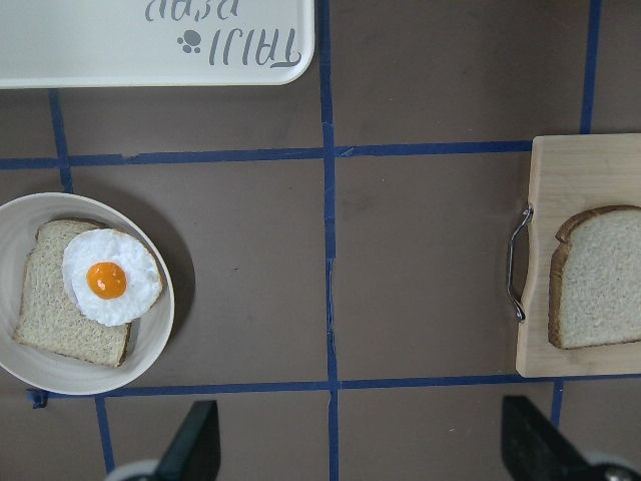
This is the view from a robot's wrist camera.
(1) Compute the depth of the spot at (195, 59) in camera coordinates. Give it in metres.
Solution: 0.404 metres
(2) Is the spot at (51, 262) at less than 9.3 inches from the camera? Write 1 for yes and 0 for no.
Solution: 0
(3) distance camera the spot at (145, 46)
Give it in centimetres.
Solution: 40.1 centimetres
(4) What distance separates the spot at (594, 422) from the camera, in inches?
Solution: 19.4 inches
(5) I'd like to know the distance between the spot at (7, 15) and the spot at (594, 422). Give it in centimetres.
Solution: 68.7 centimetres
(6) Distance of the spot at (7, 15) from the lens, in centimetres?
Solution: 39.6 centimetres
